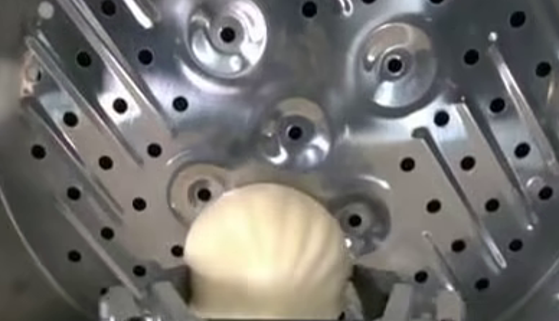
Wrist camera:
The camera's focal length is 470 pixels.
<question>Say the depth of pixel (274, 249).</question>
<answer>21.7 cm</answer>
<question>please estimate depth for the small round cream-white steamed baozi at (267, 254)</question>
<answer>21.6 cm</answer>
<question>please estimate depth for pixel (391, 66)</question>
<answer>20.6 cm</answer>
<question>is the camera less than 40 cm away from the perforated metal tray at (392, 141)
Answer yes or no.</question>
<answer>yes</answer>
